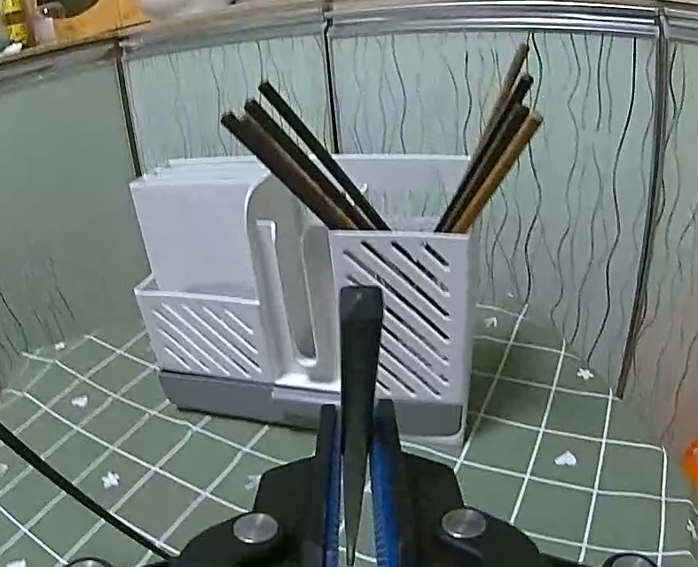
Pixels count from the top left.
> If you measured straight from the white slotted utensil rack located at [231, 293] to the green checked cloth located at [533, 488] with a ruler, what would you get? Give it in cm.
~24.7 cm
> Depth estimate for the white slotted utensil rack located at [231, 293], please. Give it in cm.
~38.0 cm
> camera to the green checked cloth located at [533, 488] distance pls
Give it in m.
~0.330 m
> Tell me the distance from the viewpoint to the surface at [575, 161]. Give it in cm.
~63.7 cm
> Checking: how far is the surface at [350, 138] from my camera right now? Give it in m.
~0.776 m
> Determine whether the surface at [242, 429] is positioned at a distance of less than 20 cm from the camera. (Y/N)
N
